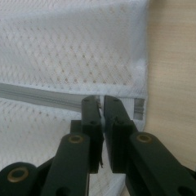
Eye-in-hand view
What is the depth value of the surface at (30, 104)? Roughly is fine. Reply in plain English.
0.18 metres or so.
What is the depth value of the surface at (155, 28)? Roughly is fine. Reply in plain English.
0.14 metres or so.
What is the depth value of the surface at (89, 68)? Roughly is fine. Reply in plain English.
0.15 metres or so.
